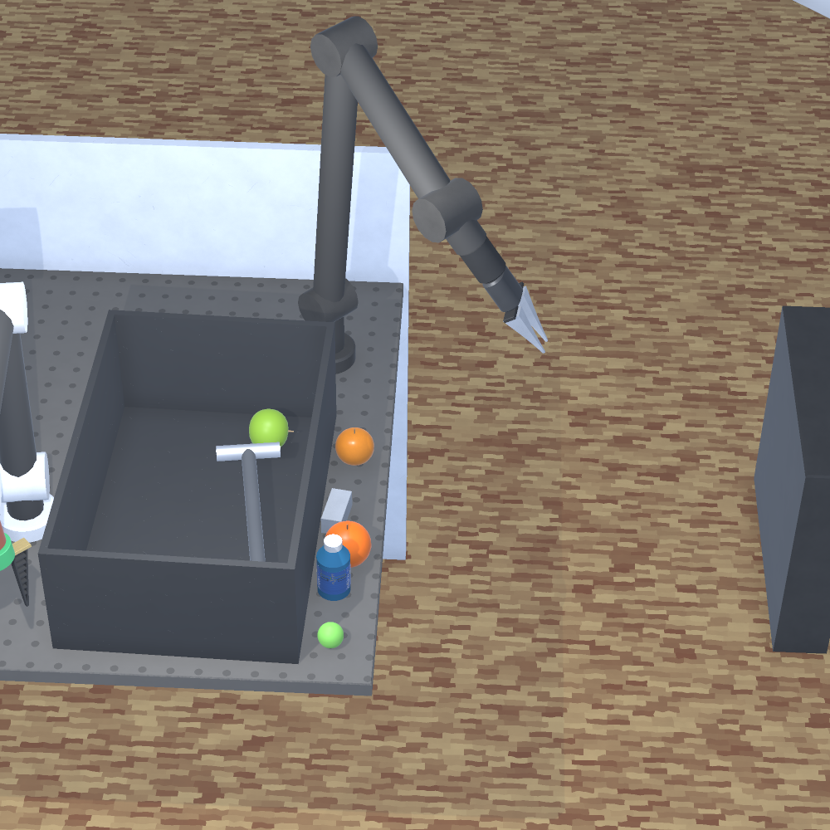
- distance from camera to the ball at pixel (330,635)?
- About 3.36 m.
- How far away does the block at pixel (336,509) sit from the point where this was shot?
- About 3.58 m.
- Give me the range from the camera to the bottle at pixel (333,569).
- About 3.42 m.
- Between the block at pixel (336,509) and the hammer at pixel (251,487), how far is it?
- About 0.15 m.
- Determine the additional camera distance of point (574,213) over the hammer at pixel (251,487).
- About 2.03 m.
